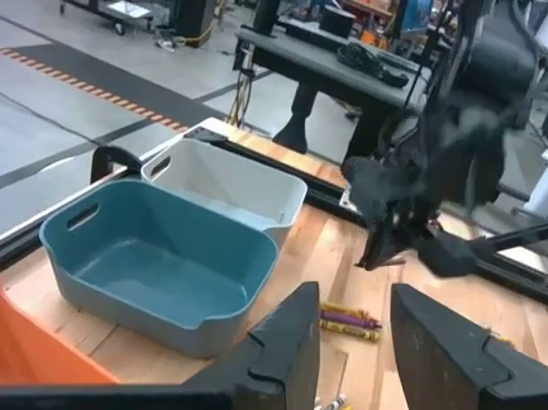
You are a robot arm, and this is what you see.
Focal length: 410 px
Which side of the frame, right or left, holds the teal bin at (162, 267)? left
A card covers exactly one half of the image, left or right. Which half must it be if the part of the teal bin at (162, 267) is hidden? left
